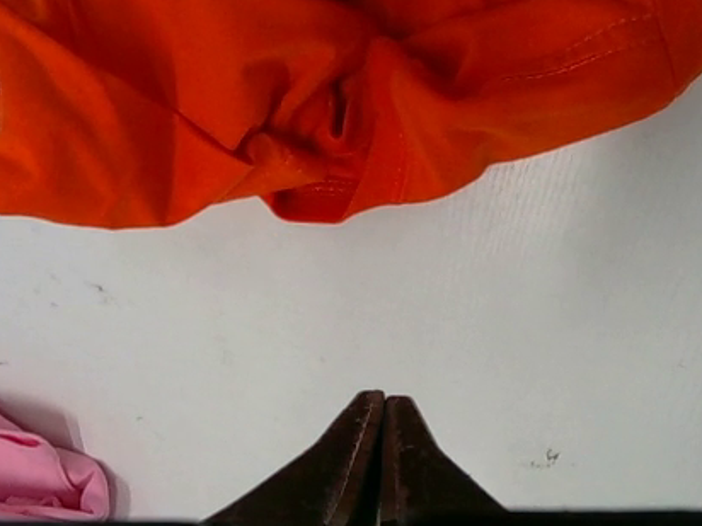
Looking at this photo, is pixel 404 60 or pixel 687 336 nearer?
pixel 404 60

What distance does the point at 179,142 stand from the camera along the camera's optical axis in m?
0.265

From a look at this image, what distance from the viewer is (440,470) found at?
9.4 centimetres

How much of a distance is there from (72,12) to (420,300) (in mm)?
180

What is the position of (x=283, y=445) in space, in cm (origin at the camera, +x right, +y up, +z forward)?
(-4.1, -11.1, 40.1)

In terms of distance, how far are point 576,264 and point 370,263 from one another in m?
0.096

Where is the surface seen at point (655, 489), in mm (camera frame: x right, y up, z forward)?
(150, -111, 307)

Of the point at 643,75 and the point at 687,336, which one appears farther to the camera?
the point at 687,336

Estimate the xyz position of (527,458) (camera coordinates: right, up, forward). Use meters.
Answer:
(0.091, -0.101, 0.331)

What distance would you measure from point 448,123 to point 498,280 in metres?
0.091

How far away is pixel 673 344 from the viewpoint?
0.274 metres

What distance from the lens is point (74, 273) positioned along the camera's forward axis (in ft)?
1.342

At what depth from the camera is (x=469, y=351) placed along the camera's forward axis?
0.319 meters

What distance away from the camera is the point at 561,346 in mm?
297

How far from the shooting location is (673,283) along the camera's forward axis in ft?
0.867

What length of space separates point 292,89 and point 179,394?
237mm

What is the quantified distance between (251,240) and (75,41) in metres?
0.130

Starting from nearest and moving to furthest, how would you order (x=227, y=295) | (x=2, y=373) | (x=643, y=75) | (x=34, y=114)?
(x=643, y=75) → (x=34, y=114) → (x=227, y=295) → (x=2, y=373)

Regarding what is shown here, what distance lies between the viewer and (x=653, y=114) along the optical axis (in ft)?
0.800

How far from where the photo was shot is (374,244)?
316mm

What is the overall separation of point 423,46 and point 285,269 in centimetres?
13.6

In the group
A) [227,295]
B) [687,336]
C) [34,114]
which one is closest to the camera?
[34,114]
